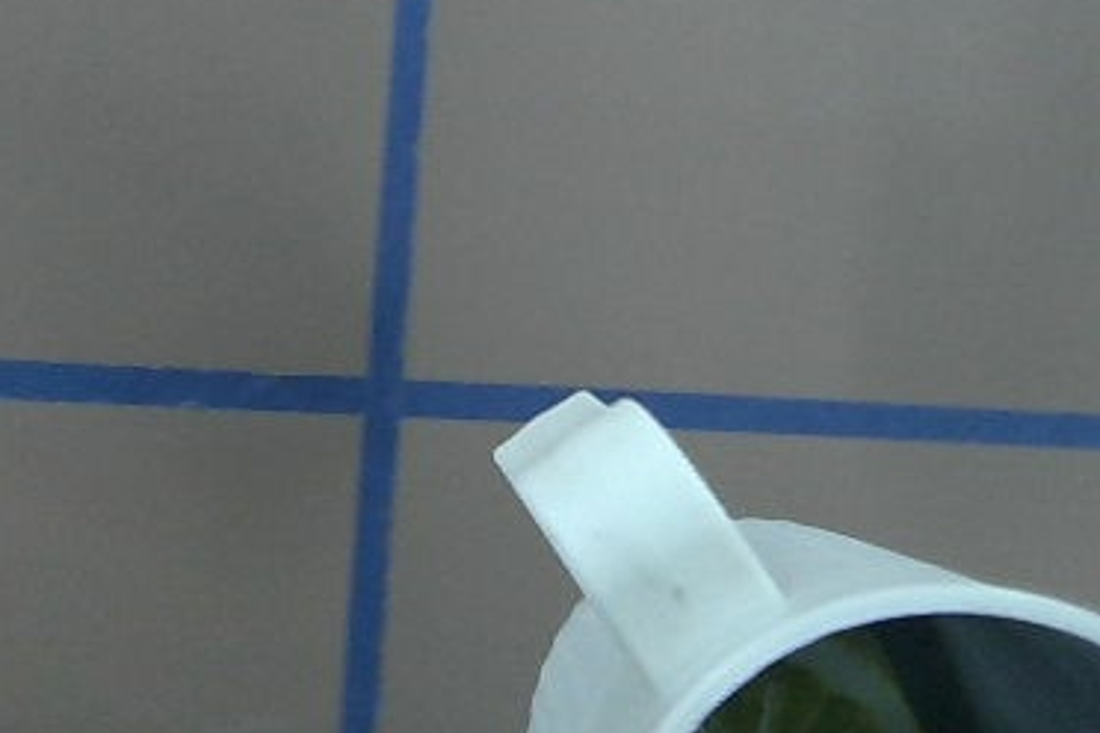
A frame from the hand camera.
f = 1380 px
Looking at the picture, what's the actual width of the handle?
2.1 centimeters
What's the end-to-end length of the handle?
3.8 centimeters
the depth at the handle?
18.5 centimeters
